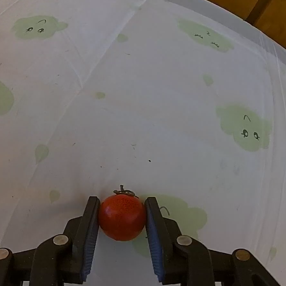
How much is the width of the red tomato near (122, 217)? approximately 2.9 cm
